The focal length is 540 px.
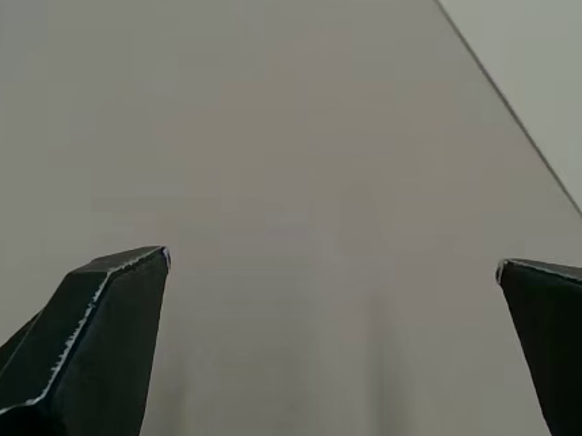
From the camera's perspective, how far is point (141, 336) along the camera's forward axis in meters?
0.085

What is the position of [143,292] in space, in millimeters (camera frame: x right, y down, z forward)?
(-24, 12, 87)

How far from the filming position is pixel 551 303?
8.2cm

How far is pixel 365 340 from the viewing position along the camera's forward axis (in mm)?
185

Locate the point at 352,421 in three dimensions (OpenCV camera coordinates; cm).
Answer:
(2.0, 6.6, 17.0)

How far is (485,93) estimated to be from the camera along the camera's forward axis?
0.289 m

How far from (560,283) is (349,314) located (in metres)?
0.113

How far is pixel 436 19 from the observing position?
0.306m

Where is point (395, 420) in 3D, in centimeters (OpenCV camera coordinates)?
(3.5, 6.8, 17.6)

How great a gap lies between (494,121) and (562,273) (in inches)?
8.57

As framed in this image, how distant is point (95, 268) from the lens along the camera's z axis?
0.262 ft

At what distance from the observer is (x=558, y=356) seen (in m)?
0.079

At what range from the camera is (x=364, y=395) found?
6.93 inches

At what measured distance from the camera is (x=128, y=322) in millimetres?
78
